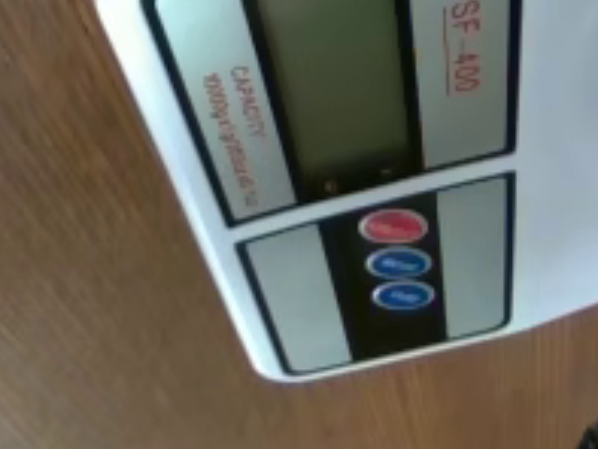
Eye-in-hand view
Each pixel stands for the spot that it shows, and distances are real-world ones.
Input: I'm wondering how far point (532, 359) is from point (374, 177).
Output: Approx. 167 millimetres.
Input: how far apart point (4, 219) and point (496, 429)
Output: Approx. 239 millimetres.
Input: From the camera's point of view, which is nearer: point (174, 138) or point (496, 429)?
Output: Point (174, 138).
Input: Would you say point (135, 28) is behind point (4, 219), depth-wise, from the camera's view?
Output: No.
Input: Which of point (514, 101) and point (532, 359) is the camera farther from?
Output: Point (532, 359).
